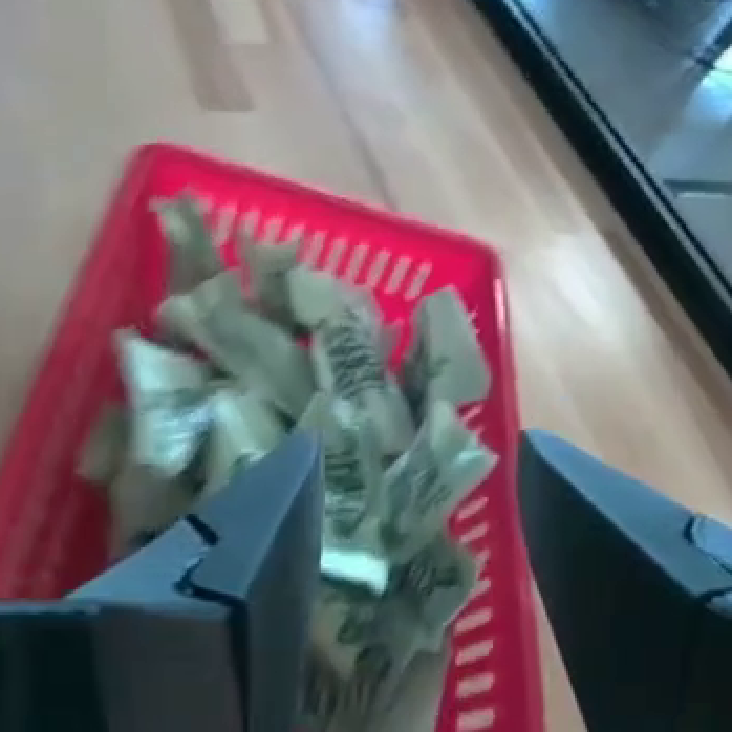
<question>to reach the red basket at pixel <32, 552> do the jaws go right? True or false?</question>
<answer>False</answer>
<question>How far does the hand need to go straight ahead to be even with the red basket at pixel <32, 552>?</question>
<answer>Approx. 1.8 centimeters</answer>
